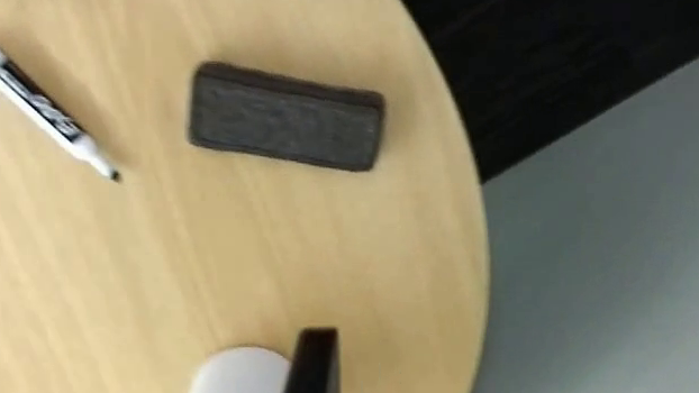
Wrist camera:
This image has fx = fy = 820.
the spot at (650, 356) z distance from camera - 80cm.
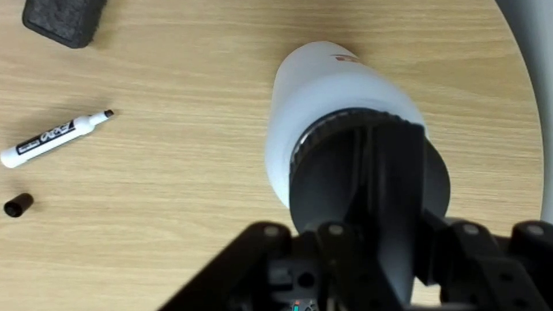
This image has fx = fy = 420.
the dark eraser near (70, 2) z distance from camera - 37cm.
